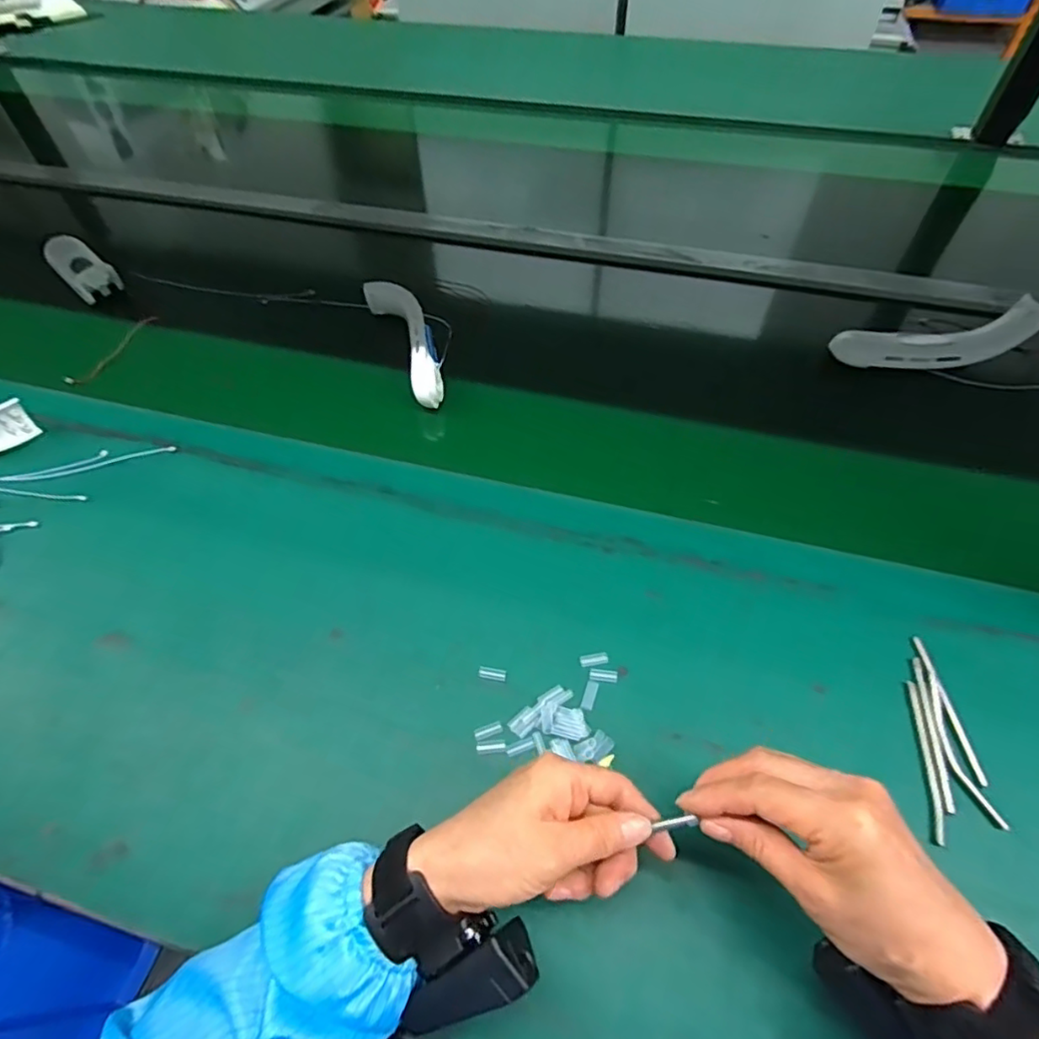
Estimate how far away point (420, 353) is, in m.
0.62
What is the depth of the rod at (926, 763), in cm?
40.0
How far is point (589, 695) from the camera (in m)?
0.43
